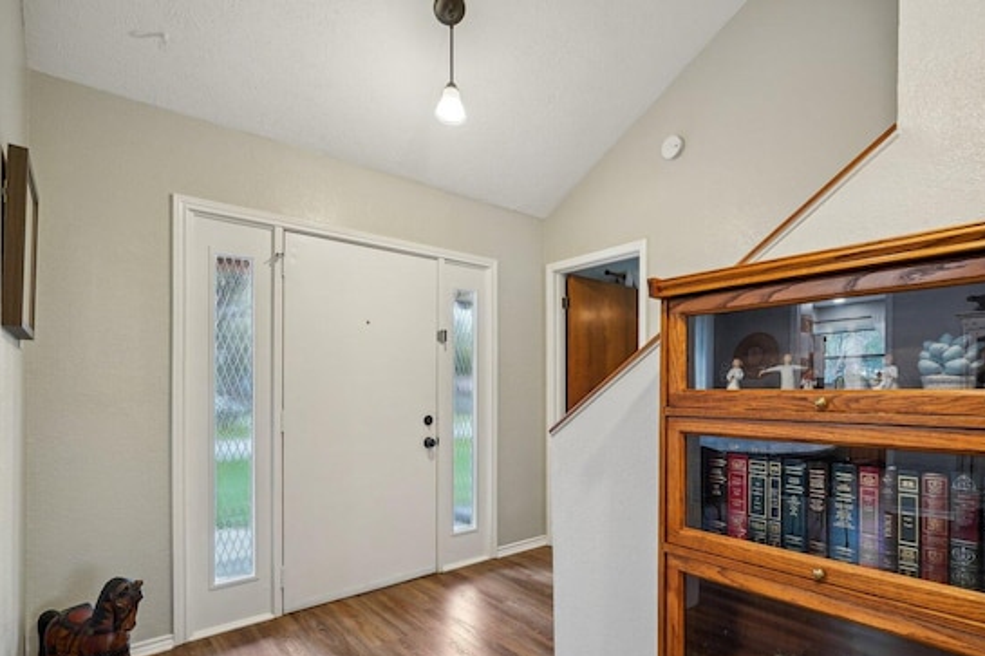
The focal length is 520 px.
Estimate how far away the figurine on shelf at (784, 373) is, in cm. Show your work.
Edges: (759, 371), (804, 371)
Real span ≈ 10.8 cm
Span in pixels = 804 − 759 = 45 px
Depth = focal length × real span / span in pixels = 520 × 10.8 / 45 = 124.8 cm
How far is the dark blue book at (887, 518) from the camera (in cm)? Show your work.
Edges: (889, 464), (887, 570)
Real span ≈ 22.8 cm
Span in pixels = √((889 − 887)² + (570 − 464)²) = 106 px
Depth = focal length × real span / span in pixels = 520 × 22.8 / 106 = 111.8 cm
